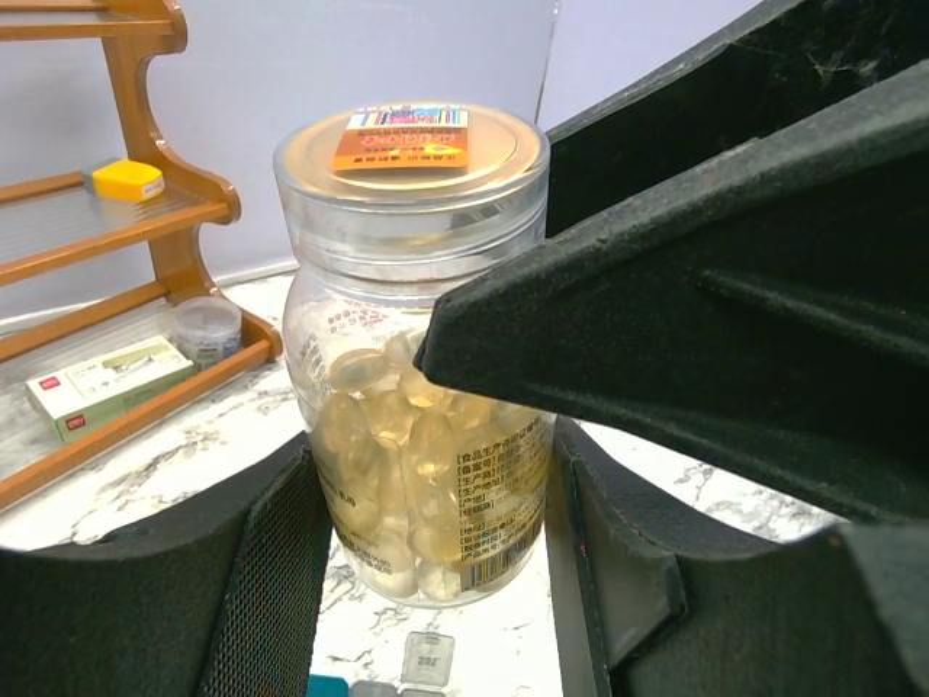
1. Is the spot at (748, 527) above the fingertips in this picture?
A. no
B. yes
A.
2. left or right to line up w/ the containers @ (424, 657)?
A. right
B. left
B.
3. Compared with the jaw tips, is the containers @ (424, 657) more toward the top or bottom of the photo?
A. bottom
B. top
A.
